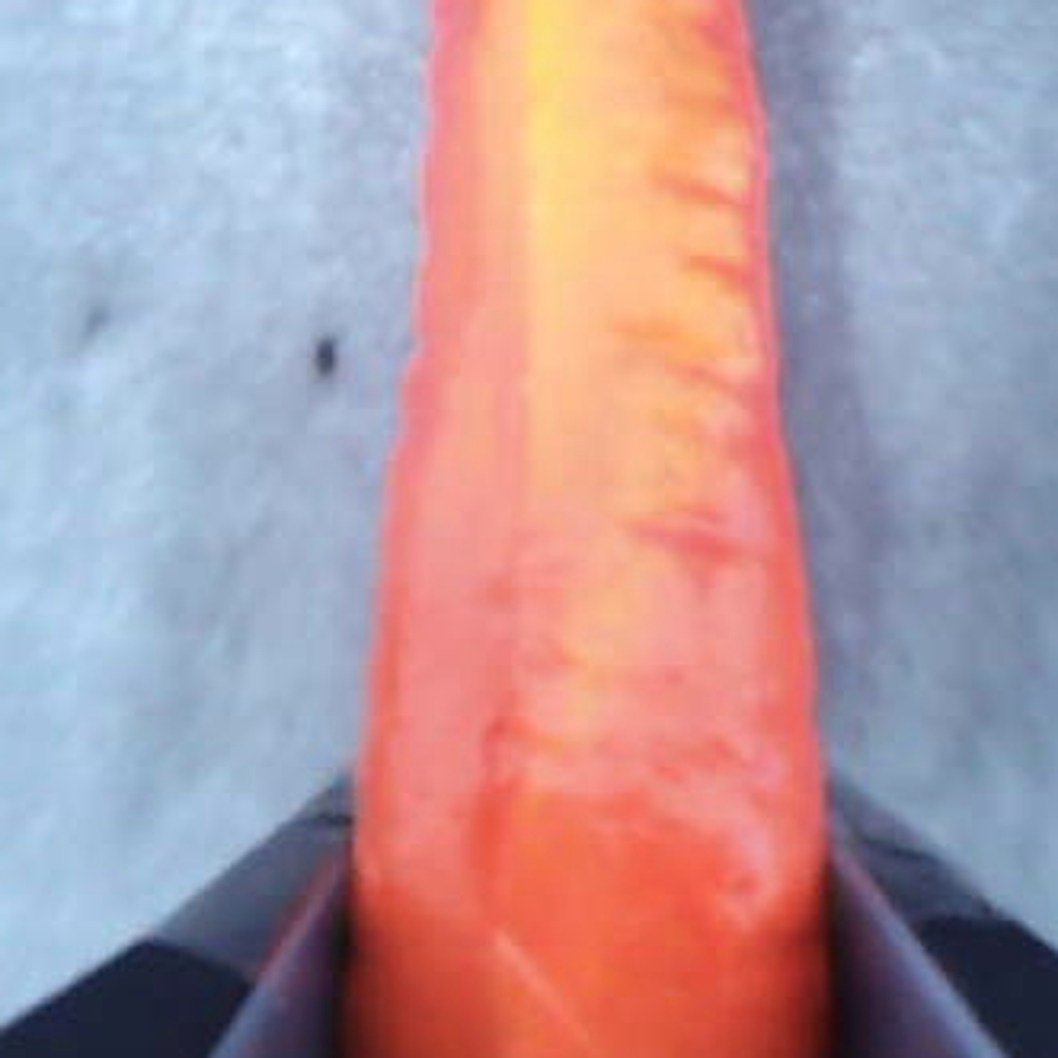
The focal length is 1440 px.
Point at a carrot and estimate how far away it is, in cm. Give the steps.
Location: (586, 605)
Edge pixels: (384, 529), (802, 556)
Size in pixels = sqrt((802 - 384)**2 + (556 - 529)**2) = 419 px
Physical size ~ 3.1 cm
Depth = focal length * physical size / size in pixels = 1440 * 3.1 / 419 = 10.7 cm
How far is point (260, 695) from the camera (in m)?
0.148
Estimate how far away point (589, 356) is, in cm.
10.4
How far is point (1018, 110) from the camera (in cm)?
14.1
